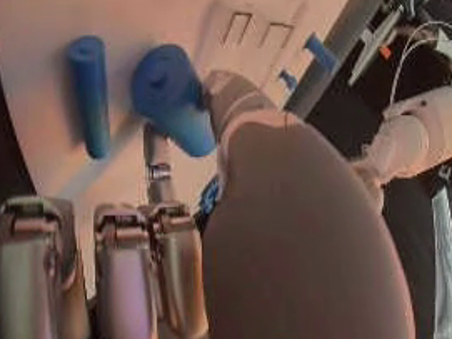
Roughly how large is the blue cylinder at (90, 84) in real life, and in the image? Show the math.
Real size ≈ 4.8 cm
Edges: (83, 37), (101, 158)
Apparent size = √((101 − 83)² + (158 − 37)²) = 122 px
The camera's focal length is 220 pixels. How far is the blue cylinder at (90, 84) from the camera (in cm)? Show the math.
Distance = focal length × real size / apparent size = 220 × 4.8 / 122 = 8.7 cm
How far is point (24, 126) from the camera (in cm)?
7.8
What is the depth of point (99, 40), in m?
0.075
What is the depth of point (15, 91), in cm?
6.6
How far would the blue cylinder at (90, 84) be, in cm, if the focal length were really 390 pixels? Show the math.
Distance = focal length × real size / apparent size = 390 × 4.8 / 122 = 15.3 cm
